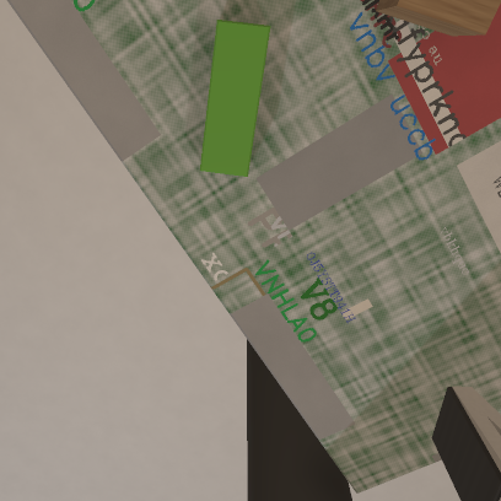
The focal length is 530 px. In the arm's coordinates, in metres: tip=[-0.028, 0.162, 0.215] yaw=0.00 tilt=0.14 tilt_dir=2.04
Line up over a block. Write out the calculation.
Block: pixel (233, 96)
Spot straight below the gripper: (230, 178)
Error right in the image ~ 0.001 m
Error up in the image ~ 0.051 m
Image right, in the arm's axes = (cos(yaw), sin(yaw)) = (cos(0.00), sin(0.00)) = (1.000, 0.000)
Image up, in the arm's axes = (-sin(yaw), cos(yaw)) = (0.000, 1.000)
Move = error right * image right + error up * image up = 0.001 * (1.000, 0.000) + 0.051 * (0.000, 1.000) = (0.001, 0.051) m
Target = tip + move = (-0.028, 0.162) + (0.001, 0.051) = (-0.027, 0.213) m
Length of the move = sqrt(0.001**2 + 0.051**2) = 0.051 m
Lined up already (within 0.02 m)? 0.051 >= 0.02, so no
